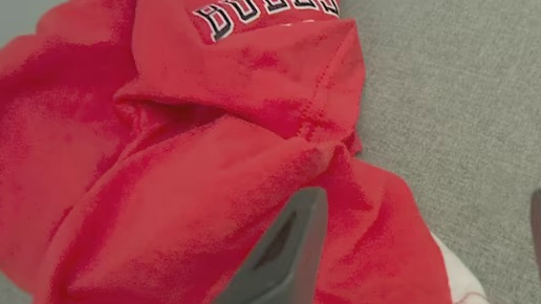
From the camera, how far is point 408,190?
0.170 m

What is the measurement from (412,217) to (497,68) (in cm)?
9.4

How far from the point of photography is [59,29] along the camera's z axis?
0.215 metres

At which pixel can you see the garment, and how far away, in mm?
[201, 163], 167 mm

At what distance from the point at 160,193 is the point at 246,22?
0.289 feet

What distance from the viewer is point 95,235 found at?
6.65 inches

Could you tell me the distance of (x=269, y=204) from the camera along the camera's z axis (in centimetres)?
14.8

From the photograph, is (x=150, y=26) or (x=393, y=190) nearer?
(x=393, y=190)

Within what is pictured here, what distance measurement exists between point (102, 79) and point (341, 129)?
0.092 m

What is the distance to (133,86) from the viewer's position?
0.205 metres

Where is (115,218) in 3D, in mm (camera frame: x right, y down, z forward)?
(-46, 21, 173)

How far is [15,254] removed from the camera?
18.2 cm

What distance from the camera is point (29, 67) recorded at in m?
0.206

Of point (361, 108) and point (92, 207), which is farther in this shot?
point (361, 108)

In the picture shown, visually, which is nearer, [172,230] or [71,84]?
[172,230]

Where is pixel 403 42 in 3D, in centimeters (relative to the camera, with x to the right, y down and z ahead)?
(6.2, -5.3, 24.0)

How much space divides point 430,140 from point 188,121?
9.1 centimetres

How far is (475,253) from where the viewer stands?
0.521 ft
